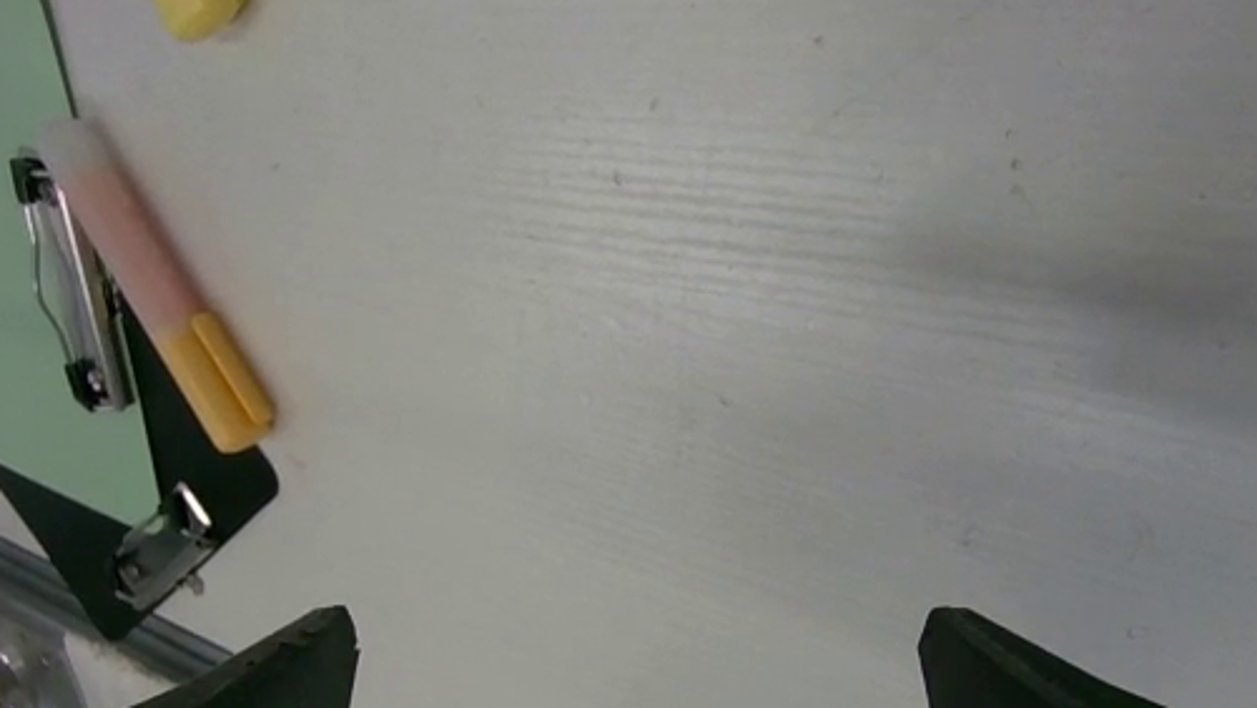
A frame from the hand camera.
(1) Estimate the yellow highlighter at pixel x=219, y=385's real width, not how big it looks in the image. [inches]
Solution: roughly 0.8 in
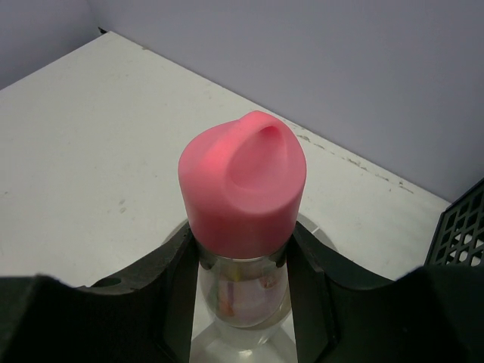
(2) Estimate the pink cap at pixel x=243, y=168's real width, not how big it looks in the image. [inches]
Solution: roughly 1.7 in
